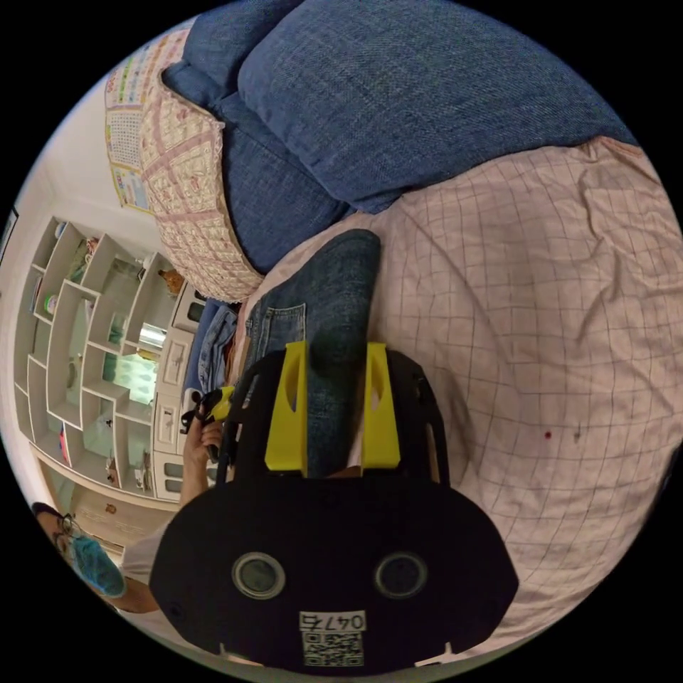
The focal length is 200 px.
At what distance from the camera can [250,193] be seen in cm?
35.4

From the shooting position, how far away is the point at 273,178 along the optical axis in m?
0.33

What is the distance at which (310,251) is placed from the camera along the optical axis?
45.9 cm

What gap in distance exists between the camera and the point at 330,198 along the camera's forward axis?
15.10 inches

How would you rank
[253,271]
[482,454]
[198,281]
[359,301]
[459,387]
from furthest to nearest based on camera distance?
[198,281] → [253,271] → [359,301] → [459,387] → [482,454]

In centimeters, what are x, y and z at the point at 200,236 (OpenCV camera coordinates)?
(-48.3, -36.7, 51.2)

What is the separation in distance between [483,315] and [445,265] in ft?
0.25

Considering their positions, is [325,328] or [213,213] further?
[213,213]

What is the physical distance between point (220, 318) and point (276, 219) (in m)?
0.81

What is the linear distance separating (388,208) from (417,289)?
8.40 inches

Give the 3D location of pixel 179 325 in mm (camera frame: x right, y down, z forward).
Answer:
(-1551, -192, 1515)

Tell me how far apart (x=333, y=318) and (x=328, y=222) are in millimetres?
323

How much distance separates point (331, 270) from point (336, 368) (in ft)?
0.50

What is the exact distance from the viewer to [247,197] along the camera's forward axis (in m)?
0.36

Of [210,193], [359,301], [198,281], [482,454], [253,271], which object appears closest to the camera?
[482,454]

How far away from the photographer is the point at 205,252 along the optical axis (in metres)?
0.59

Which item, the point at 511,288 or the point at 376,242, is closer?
the point at 511,288

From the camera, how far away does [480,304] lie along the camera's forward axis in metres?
0.16

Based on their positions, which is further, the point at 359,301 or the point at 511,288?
the point at 359,301

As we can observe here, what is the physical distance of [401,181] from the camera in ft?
0.78

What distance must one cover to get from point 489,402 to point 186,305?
2208mm

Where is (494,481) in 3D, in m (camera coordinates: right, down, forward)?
(0.121, 0.108, 0.111)

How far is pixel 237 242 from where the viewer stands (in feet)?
1.65
